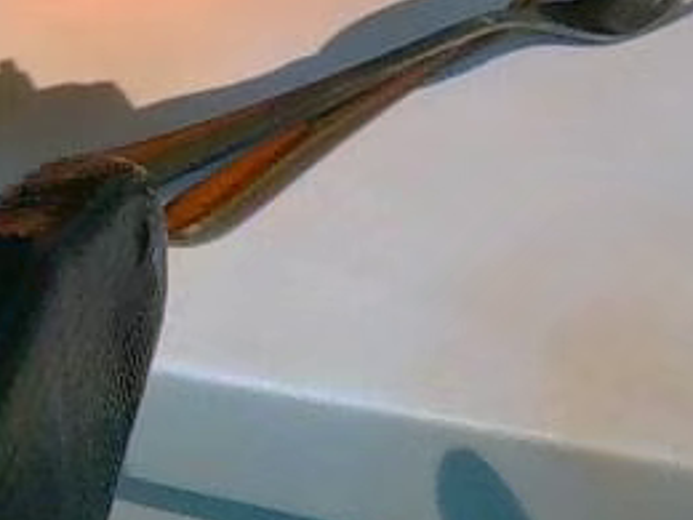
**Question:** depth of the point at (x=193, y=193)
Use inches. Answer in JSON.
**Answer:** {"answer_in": 9.1}

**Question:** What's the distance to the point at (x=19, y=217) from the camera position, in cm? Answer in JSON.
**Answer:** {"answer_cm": 8.4}

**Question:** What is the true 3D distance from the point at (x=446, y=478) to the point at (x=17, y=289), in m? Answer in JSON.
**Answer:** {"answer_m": 0.126}

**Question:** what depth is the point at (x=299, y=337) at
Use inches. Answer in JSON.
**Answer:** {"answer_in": 7.8}

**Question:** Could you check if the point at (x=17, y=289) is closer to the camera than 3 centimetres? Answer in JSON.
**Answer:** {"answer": false}

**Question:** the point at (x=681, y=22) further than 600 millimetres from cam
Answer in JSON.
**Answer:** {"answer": false}

